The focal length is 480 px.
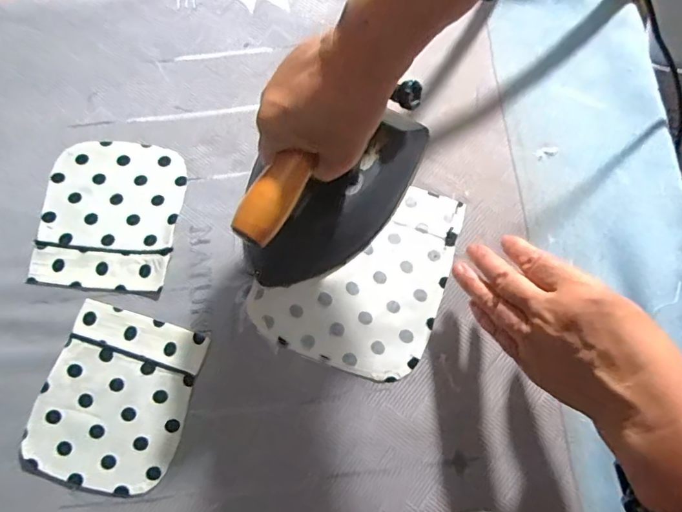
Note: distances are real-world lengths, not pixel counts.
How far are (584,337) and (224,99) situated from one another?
0.366 meters

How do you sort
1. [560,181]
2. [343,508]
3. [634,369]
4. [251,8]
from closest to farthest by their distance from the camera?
[634,369], [343,508], [560,181], [251,8]

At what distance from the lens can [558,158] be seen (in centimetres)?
43.8

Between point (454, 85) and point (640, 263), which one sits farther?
point (454, 85)

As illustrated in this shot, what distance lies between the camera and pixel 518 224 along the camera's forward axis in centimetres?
42.7

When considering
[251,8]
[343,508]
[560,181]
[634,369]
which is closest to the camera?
[634,369]

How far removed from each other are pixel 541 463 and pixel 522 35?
393 mm

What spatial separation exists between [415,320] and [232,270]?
165mm

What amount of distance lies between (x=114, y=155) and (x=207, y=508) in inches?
12.46

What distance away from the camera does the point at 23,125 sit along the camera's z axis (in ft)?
1.487

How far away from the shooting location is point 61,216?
43.3 centimetres

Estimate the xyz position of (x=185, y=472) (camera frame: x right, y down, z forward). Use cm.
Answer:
(-12.4, 17.3, 38.5)

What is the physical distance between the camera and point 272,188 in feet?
1.063

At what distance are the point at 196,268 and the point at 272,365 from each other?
0.109 metres

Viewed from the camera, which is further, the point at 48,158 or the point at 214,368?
the point at 48,158

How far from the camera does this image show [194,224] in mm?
432

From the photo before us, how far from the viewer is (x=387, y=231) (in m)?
0.431

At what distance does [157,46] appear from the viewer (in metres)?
0.469

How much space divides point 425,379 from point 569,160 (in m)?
0.236

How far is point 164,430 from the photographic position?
0.391m

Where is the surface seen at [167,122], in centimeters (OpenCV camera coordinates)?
(-16.3, -12.5, 45.5)

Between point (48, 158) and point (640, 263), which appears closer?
point (640, 263)

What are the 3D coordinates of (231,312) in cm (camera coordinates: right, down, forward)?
(-9.4, 4.9, 41.5)
